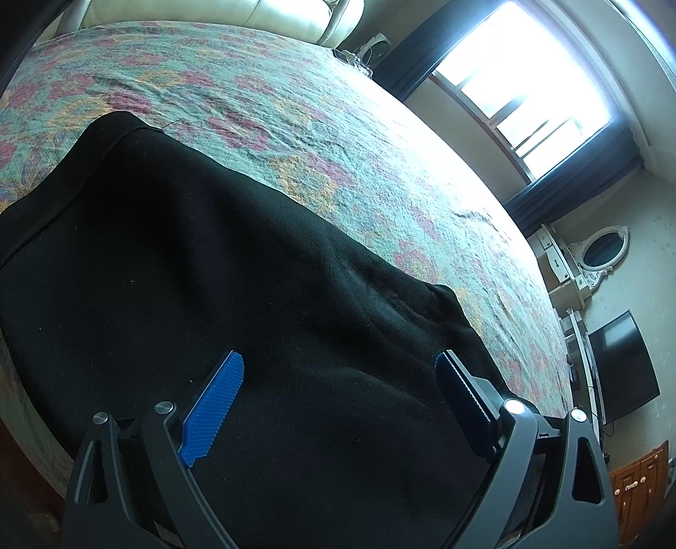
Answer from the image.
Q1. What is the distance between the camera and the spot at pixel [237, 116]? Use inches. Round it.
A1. roughly 9 inches

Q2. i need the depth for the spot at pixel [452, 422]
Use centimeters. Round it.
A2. roughly 17 centimeters

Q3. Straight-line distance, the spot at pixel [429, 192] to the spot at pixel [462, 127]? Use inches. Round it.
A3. roughly 108 inches

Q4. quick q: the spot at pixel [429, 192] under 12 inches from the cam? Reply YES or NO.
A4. NO

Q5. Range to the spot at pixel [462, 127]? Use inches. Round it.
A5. roughly 90 inches

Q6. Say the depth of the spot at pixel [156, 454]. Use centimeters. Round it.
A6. roughly 4 centimeters

